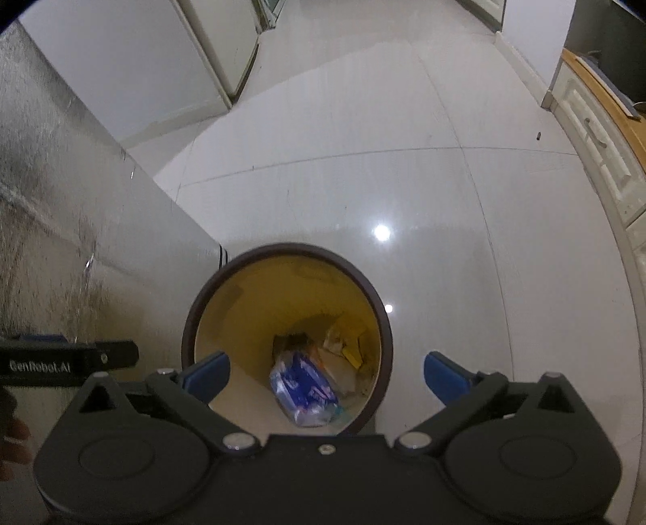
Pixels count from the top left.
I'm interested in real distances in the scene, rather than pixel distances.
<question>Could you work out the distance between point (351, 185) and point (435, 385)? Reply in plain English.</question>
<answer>I'd say 621 millimeters.</answer>
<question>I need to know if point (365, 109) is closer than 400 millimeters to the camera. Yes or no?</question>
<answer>no</answer>
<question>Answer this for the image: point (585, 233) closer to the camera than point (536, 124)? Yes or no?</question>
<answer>yes</answer>
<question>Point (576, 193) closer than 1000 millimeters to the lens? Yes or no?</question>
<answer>yes</answer>
